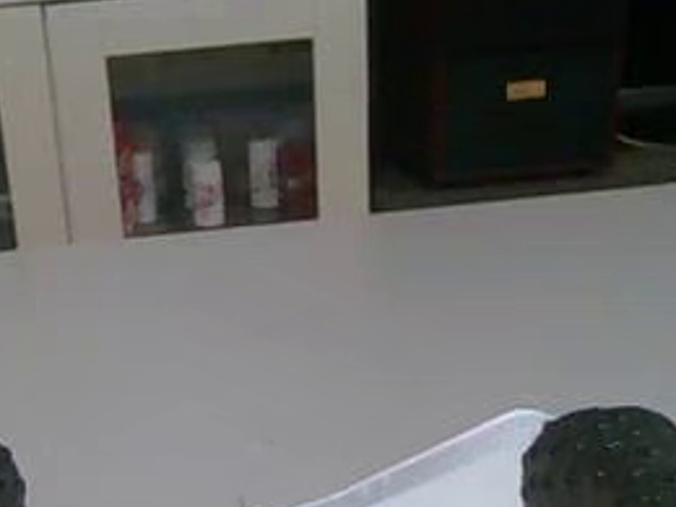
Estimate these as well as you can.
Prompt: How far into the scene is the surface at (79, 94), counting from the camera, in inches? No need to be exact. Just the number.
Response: 42

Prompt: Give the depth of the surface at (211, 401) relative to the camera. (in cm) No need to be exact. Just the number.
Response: 43

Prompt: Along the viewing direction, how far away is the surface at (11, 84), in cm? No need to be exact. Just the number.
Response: 104

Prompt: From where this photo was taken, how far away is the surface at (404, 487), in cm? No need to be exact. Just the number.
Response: 31

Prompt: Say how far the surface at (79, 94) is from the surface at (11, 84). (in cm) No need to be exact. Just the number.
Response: 7

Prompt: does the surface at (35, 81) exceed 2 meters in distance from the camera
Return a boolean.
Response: false

